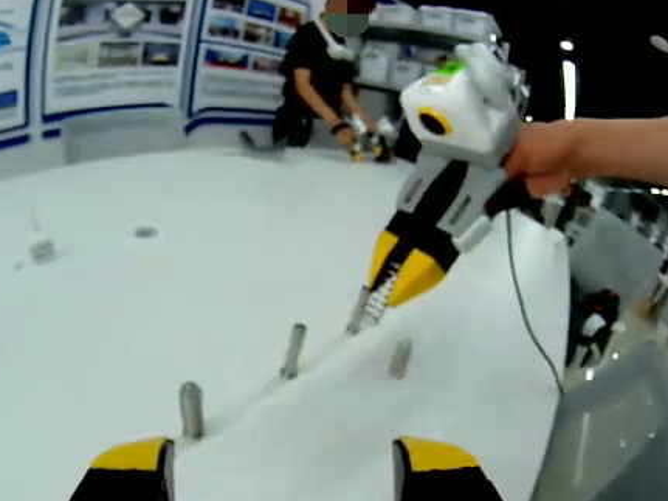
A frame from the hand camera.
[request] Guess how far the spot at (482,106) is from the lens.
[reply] Estimated at 19cm.
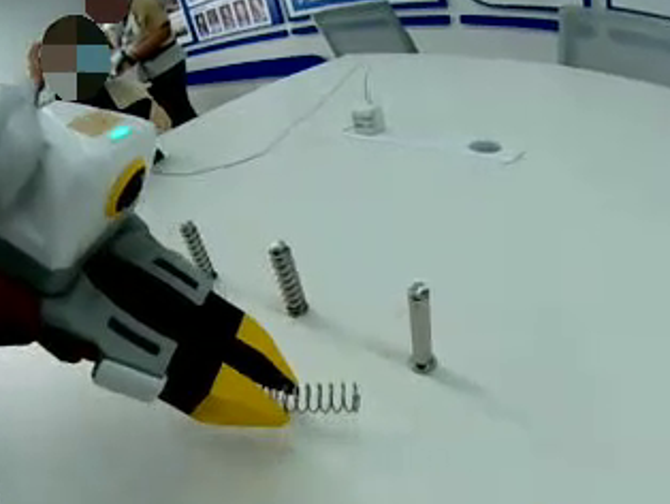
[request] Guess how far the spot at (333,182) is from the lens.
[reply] Estimated at 50cm.
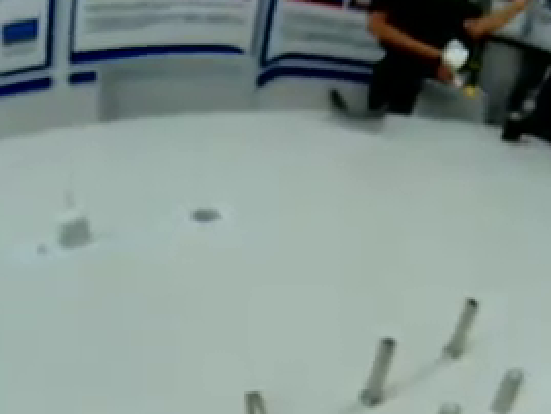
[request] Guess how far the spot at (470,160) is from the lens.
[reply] Estimated at 101cm.
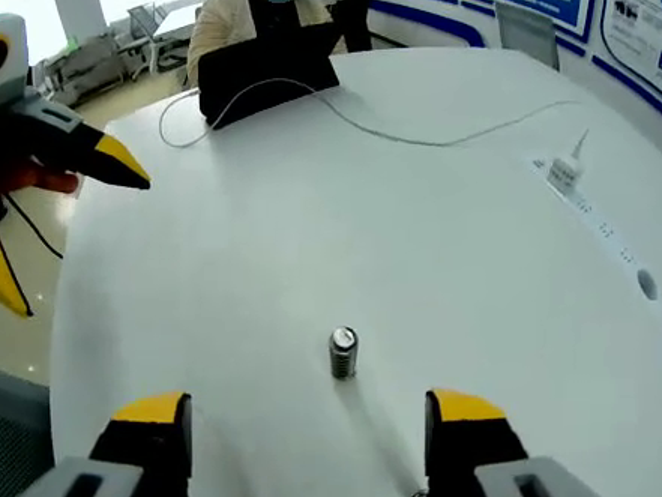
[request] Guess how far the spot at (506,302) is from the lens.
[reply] Estimated at 22cm.
